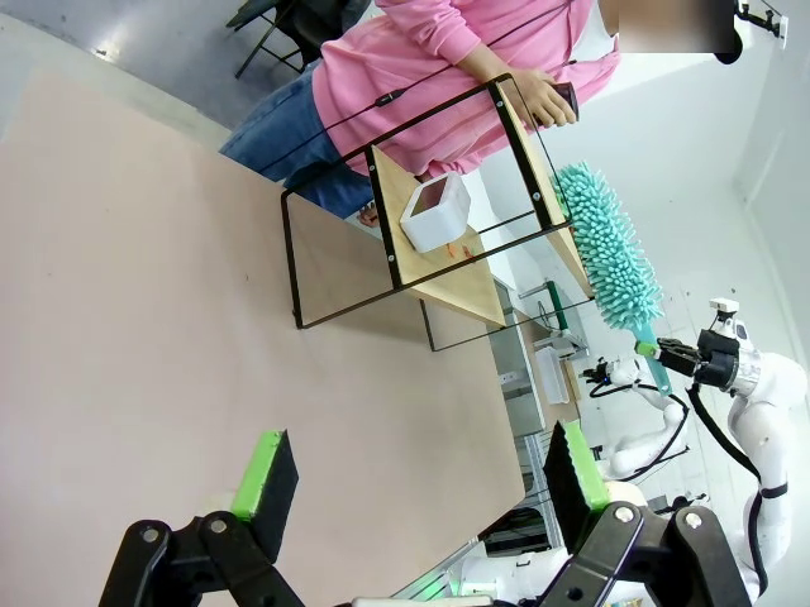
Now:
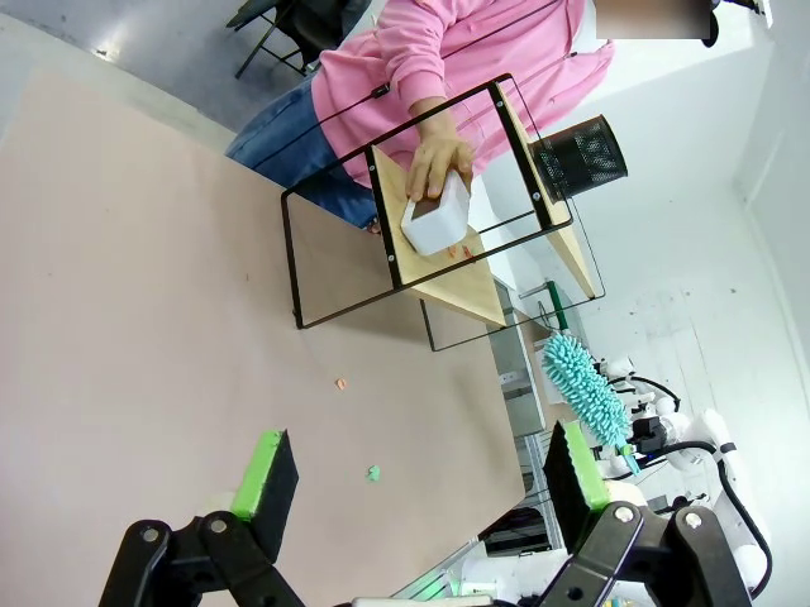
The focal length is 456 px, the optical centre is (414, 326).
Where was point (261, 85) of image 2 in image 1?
[261, 85]
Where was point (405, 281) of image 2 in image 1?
[405, 281]
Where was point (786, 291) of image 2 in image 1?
[786, 291]
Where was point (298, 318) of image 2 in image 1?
[297, 318]
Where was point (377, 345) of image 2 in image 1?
[377, 346]
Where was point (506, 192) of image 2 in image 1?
[506, 192]
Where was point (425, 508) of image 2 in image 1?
[425, 509]
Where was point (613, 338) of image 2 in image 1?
[613, 338]
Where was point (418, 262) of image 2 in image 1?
[417, 261]
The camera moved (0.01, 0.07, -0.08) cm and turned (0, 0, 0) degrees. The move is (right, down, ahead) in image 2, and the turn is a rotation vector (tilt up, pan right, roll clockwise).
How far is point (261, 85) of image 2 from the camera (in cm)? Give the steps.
In image 1: (261, 85)
Lens distortion: too large to triangulate
Depth by eye ≈ 185.5 cm
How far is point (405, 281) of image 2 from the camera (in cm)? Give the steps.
In image 1: (405, 281)
Lens distortion: small
Corrected for the turn = (405, 281) rotated by (0, 0, 0) degrees = (405, 281)
Parallax in x = 405 - 405 = 0 px, too small to triangulate
Depth by eye ≈ 50.6 cm
